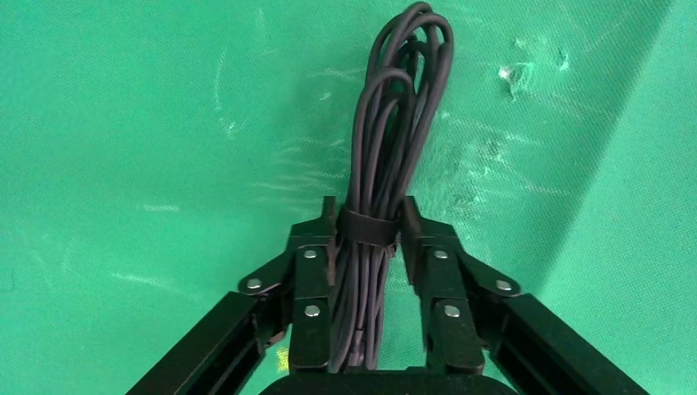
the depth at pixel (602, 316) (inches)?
7.0
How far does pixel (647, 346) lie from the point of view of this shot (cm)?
17.8
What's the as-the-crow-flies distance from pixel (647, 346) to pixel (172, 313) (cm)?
24.5
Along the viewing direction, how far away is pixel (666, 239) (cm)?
16.9
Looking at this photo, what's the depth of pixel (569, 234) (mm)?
171
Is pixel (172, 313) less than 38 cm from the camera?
yes
